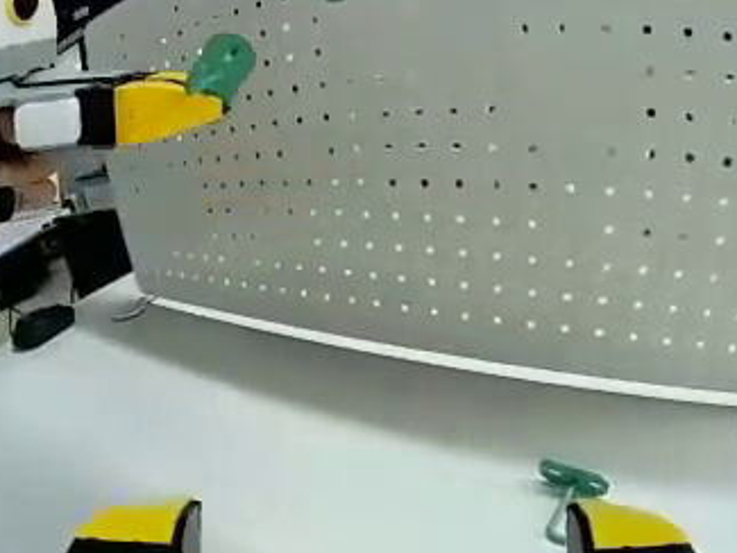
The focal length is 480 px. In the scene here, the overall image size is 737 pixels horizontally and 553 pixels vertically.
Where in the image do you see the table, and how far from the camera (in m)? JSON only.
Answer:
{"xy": [348, 452], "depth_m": 0.311}

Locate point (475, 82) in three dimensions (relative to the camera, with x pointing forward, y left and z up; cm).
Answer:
(28.9, -6.9, 12.6)

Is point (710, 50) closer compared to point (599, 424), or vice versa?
point (710, 50)

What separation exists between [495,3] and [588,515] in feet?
0.928

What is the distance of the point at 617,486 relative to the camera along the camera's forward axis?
24.4 cm

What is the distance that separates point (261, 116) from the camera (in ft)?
1.257

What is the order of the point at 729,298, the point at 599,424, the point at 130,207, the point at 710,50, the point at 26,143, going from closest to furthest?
the point at 26,143 < the point at 710,50 < the point at 729,298 < the point at 599,424 < the point at 130,207

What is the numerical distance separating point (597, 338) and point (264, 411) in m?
0.260

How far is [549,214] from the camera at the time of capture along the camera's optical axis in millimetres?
301

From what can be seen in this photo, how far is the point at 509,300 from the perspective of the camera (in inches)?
13.48

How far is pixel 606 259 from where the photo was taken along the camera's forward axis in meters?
0.293

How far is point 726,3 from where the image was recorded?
18.6 centimetres

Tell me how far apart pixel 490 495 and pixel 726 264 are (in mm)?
213

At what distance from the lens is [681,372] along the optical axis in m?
0.292

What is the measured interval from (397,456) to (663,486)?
175 mm

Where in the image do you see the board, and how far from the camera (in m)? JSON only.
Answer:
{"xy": [574, 157], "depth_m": 0.277}

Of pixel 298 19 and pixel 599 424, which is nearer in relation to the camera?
pixel 599 424

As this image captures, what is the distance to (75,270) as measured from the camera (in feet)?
2.950

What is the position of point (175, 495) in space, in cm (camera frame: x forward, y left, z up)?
(28.2, 13.1, -14.8)
